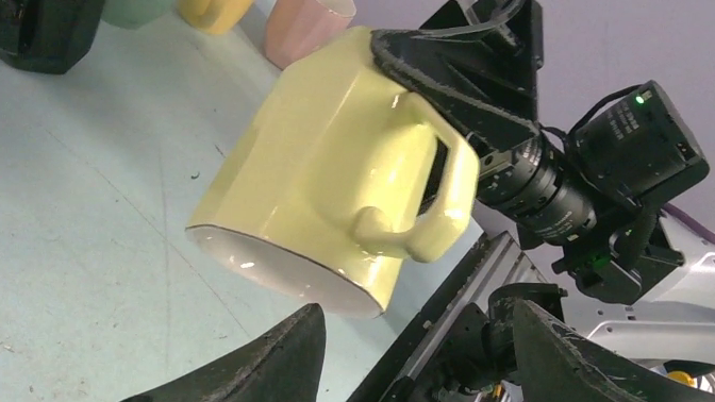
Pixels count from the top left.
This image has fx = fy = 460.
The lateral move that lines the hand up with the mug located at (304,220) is 4 centimeters to the left.
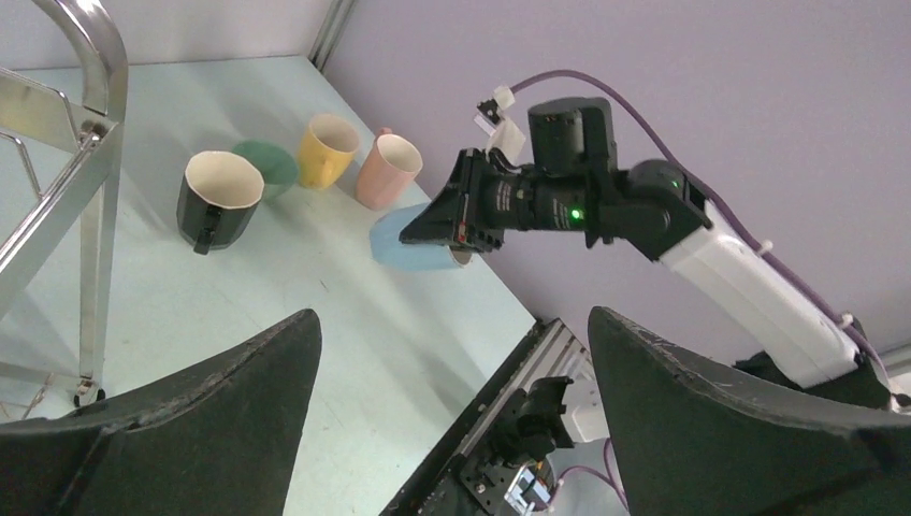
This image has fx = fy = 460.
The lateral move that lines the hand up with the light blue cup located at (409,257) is 5 centimeters to the left.
